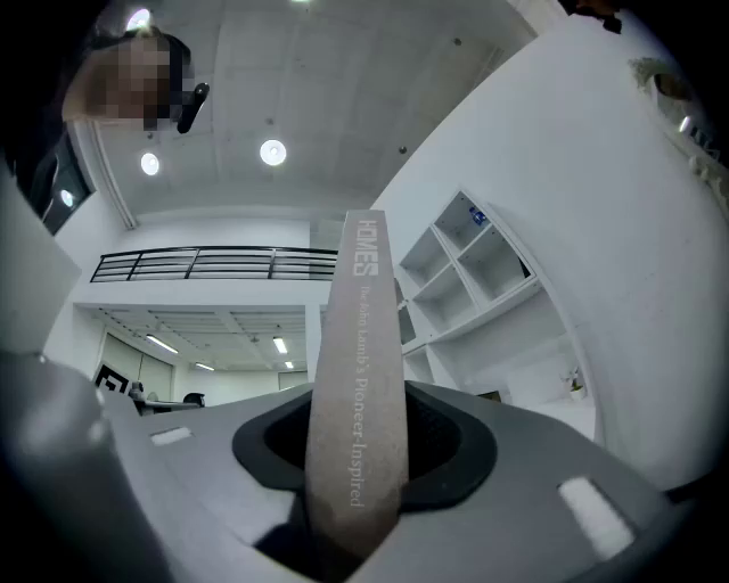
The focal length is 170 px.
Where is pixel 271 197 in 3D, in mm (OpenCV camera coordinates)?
(-2387, -2490, 3809)

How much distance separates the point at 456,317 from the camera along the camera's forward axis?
116.8cm

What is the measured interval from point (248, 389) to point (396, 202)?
26.045ft

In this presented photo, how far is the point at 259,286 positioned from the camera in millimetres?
2555

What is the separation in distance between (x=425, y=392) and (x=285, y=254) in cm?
380.9

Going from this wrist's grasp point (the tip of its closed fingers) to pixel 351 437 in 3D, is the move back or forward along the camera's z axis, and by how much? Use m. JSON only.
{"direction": "back", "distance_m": 0.041}

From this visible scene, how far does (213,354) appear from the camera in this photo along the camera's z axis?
4.278 metres

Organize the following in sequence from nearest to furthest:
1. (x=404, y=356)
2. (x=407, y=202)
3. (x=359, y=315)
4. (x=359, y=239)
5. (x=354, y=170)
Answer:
(x=359, y=315) → (x=359, y=239) → (x=404, y=356) → (x=407, y=202) → (x=354, y=170)

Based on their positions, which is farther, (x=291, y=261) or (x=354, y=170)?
(x=354, y=170)

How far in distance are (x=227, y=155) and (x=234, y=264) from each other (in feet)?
9.089

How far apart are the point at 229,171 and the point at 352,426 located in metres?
5.394

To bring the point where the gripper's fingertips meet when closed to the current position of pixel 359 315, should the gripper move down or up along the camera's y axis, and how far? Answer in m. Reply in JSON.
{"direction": "up", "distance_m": 0.039}

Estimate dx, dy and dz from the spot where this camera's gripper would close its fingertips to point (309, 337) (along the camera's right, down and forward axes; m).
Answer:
(-0.801, 0.600, 2.333)

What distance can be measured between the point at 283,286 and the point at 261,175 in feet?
10.383

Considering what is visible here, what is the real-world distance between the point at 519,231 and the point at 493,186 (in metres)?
0.391

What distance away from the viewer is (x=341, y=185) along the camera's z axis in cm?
418.4

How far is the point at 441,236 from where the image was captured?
105.1 centimetres

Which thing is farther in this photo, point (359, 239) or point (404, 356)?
point (404, 356)

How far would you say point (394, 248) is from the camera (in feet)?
6.939

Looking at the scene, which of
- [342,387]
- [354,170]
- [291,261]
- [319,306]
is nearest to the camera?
[342,387]

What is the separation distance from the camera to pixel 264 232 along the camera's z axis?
12.151 feet

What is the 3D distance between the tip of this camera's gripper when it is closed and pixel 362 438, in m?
0.044

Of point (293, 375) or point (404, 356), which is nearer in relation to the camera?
point (404, 356)

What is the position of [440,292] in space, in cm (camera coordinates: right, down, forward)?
(55.7, -1.1, 119.4)

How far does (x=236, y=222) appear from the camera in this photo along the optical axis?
3.550 meters

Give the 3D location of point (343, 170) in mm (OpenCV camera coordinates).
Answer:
(-529, -3195, 3881)

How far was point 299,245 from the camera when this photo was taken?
3857 millimetres
